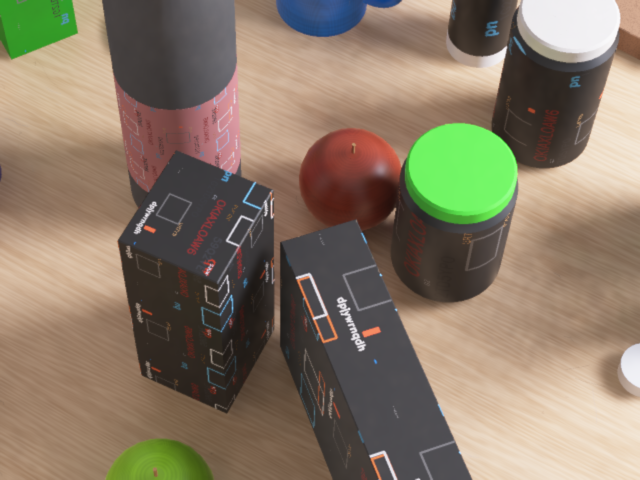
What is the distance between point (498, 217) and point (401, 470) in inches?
8.92

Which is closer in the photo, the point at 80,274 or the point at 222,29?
the point at 222,29

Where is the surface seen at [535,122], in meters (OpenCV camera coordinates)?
(0.165, -0.090, 1.138)

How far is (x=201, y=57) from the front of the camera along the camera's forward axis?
3.230 ft

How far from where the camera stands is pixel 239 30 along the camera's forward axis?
126.1 cm

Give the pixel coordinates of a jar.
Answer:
(554,78)

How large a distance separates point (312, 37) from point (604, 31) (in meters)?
0.282

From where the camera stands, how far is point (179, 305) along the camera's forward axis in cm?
96.2

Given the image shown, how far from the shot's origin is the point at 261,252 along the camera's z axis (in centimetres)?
98.4

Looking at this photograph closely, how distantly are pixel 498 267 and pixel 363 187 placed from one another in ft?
0.393

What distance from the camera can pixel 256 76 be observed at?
4.053 feet

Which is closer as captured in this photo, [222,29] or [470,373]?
[222,29]

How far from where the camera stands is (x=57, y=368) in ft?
3.573

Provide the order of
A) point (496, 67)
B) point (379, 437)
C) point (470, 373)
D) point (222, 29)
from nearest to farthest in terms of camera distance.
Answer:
point (379, 437)
point (222, 29)
point (470, 373)
point (496, 67)

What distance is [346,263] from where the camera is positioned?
0.968 m

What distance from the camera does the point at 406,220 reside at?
1.061 meters

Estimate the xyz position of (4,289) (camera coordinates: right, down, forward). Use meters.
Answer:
(-0.239, 0.037, 1.123)

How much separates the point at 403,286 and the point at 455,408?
0.108m
